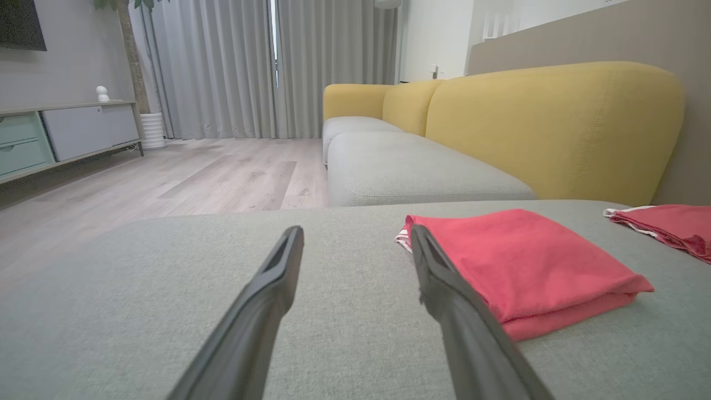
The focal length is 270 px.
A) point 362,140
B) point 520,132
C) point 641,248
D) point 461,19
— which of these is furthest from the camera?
point 461,19

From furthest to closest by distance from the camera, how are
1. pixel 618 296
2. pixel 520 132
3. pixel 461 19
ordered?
1. pixel 461 19
2. pixel 520 132
3. pixel 618 296

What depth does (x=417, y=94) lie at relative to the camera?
1.790 meters

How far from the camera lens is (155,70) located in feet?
10.067

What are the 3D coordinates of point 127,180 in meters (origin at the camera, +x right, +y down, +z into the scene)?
(-1.554, -0.213, 1.802)

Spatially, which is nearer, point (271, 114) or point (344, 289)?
point (344, 289)

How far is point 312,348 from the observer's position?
215 millimetres

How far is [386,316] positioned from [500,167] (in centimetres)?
89.5

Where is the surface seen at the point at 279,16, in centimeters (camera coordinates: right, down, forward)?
(-86.7, -222.9, 304.7)

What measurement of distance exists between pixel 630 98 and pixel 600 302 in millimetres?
651

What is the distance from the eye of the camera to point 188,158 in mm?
2418

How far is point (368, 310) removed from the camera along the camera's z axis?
0.820 ft

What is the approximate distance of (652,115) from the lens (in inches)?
24.52

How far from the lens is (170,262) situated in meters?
0.321

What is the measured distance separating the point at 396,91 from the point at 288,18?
1831 millimetres

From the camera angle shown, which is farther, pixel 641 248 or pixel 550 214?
pixel 550 214

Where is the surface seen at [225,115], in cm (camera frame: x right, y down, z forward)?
(-163.3, -120.9, 337.6)

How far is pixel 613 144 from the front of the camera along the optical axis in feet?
2.112

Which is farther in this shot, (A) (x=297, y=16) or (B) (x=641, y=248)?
(A) (x=297, y=16)

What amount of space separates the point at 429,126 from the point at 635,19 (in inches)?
37.12

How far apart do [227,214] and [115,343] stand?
0.896ft

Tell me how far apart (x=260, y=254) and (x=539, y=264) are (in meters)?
0.305

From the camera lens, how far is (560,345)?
0.718ft
